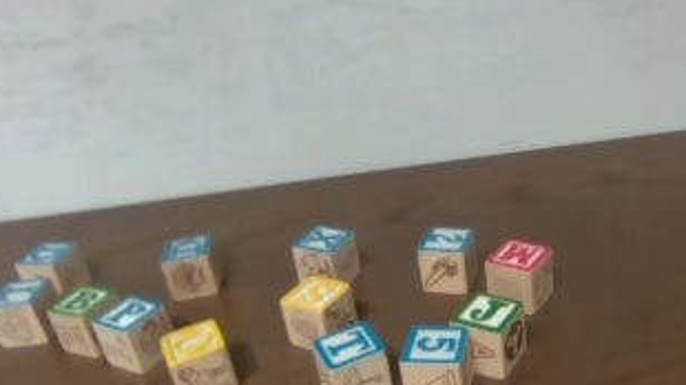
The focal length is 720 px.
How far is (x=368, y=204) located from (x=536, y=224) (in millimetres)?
138

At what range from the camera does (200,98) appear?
618mm

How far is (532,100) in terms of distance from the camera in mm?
608

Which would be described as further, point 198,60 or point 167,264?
point 198,60

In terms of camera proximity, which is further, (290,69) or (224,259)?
(290,69)

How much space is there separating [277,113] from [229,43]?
0.066m

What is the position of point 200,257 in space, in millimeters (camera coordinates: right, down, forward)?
(-88, 42, 472)

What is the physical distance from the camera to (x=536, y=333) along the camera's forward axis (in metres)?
0.384

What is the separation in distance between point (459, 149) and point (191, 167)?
229mm

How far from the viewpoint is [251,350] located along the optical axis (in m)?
0.420

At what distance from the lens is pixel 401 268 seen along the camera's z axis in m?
0.473

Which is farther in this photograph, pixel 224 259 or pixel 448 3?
pixel 448 3

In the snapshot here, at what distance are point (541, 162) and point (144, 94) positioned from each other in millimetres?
327

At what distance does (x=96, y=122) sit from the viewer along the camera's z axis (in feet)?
2.063

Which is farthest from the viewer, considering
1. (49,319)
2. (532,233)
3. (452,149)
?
(452,149)

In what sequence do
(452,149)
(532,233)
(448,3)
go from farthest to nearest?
1. (452,149)
2. (448,3)
3. (532,233)

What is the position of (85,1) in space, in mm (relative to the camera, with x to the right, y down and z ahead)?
(-190, -142, 592)

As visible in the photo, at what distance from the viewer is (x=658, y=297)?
39.2 centimetres

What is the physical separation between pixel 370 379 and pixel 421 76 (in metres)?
0.321

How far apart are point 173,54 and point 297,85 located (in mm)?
98

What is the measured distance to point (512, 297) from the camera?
403mm

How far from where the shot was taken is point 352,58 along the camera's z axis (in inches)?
23.65

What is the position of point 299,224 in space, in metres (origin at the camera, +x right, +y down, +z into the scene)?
(-0.031, 0.025, 0.562)
